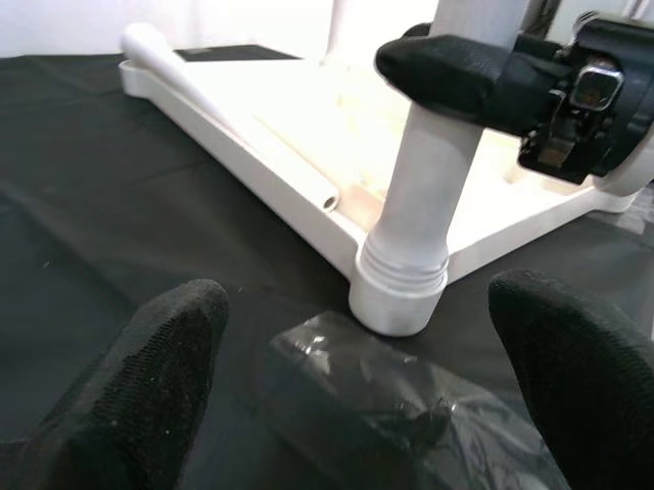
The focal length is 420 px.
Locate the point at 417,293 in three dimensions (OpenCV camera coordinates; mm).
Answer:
(53, 29, 244)

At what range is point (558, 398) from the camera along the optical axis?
0.248 ft

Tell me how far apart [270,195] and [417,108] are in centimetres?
17.5

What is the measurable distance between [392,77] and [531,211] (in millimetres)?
236

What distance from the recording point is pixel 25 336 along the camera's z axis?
222 millimetres

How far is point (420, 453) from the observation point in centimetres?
20.2

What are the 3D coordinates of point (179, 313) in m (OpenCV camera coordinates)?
(-0.027, 0.013, 0.077)

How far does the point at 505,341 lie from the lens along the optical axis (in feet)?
0.321

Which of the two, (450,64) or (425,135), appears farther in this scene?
(425,135)

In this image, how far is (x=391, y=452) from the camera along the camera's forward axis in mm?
200

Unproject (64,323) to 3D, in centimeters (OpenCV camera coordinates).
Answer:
(-14.7, 4.5, 23.3)

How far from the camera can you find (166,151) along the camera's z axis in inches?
16.25

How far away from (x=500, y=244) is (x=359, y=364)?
0.564 ft

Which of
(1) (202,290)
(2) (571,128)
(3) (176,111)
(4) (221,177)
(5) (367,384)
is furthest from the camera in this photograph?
(3) (176,111)

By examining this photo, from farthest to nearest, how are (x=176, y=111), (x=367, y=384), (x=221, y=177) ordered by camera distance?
(x=176, y=111)
(x=221, y=177)
(x=367, y=384)

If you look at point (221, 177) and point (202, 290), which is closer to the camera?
point (202, 290)

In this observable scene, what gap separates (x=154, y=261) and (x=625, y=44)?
0.277 meters

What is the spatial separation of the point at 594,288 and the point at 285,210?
0.868ft

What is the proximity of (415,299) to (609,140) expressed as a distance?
0.415ft

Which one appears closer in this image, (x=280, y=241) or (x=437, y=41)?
(x=437, y=41)

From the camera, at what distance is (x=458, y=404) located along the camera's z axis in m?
0.227

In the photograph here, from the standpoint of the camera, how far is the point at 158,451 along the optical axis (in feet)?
0.216

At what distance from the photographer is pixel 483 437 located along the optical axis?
0.699 ft
